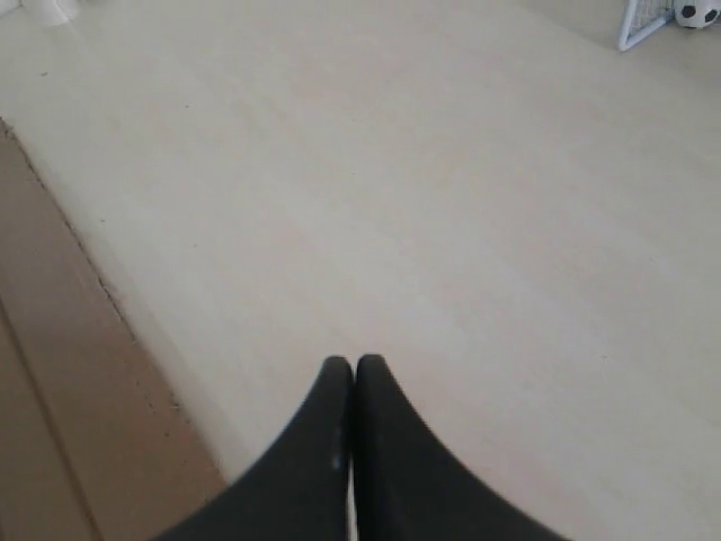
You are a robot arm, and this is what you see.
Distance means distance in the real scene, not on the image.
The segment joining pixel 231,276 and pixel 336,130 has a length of 16.7cm.
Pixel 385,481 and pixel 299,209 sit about 38.7cm from each other.
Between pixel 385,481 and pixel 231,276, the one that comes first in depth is pixel 385,481.
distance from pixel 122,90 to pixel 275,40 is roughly 17.2cm
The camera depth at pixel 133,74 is 60.9cm.
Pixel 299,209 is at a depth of 45.1cm.
